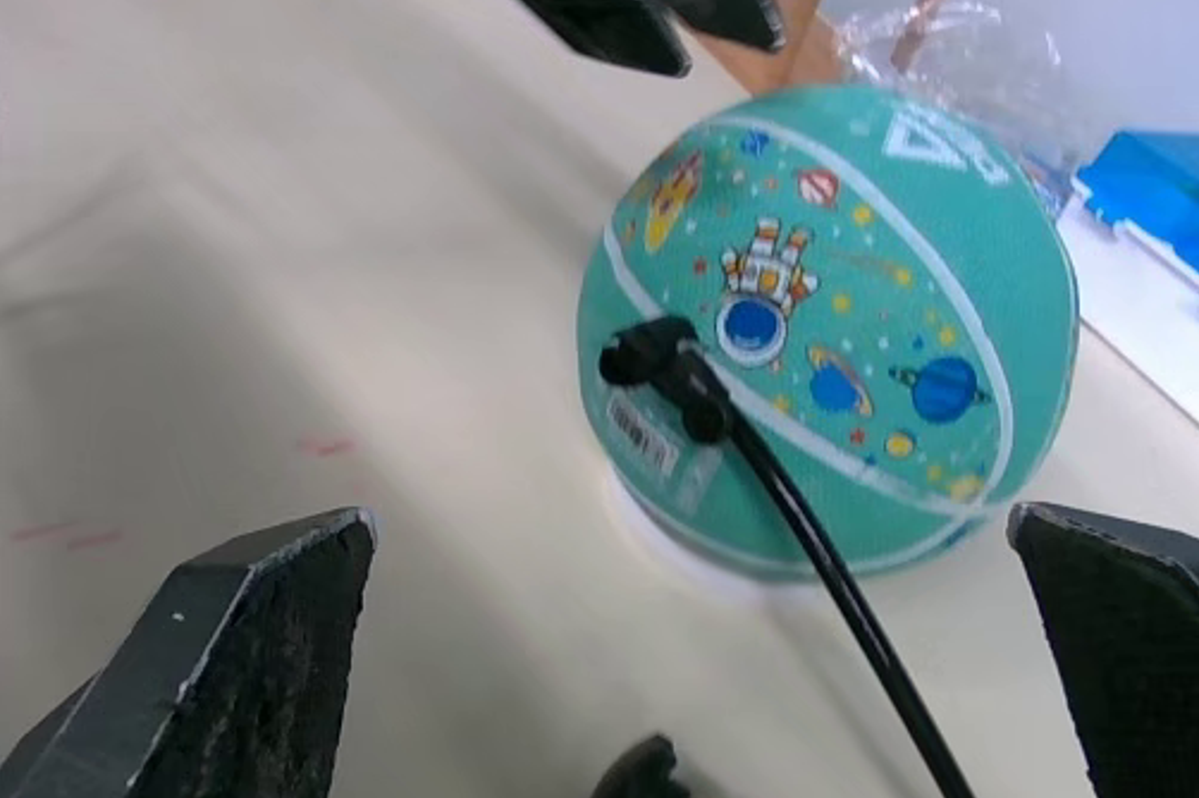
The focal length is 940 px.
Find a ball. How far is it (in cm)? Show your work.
Pixel: (865, 264)
Endpoints: (579, 330), (1075, 330)
Apparent size = 1075 − 579 = 496 px
Physical size ≈ 16.0 cm
Distance from the camera = focal length × physical size ÷ apparent size = 940 × 16.0 ÷ 496 = 30.3 cm
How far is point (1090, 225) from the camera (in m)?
0.582
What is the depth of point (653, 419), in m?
0.299
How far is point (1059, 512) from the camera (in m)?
0.094
